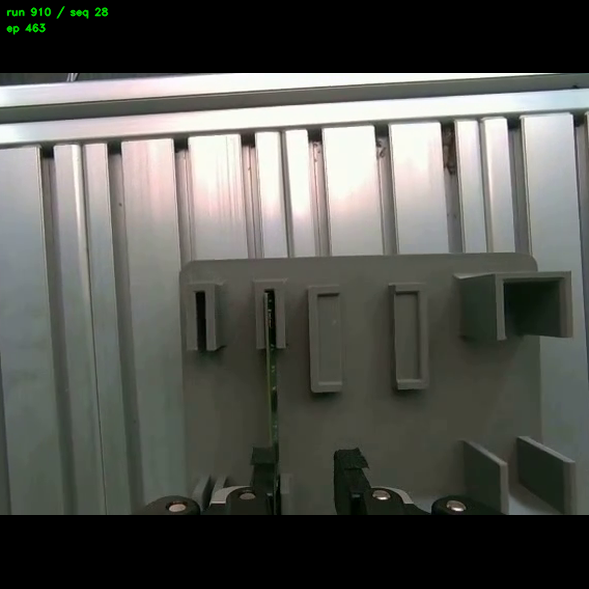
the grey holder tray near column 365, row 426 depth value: 23 centimeters
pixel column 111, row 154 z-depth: 24 centimeters
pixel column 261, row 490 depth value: 11 centimeters
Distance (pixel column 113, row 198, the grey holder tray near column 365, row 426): 20 centimeters
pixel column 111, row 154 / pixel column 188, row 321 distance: 12 centimeters
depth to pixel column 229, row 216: 24 centimeters
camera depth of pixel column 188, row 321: 21 centimeters
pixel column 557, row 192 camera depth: 25 centimeters
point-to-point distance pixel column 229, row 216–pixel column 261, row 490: 17 centimeters
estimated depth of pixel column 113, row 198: 24 centimeters
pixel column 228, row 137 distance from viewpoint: 24 centimeters
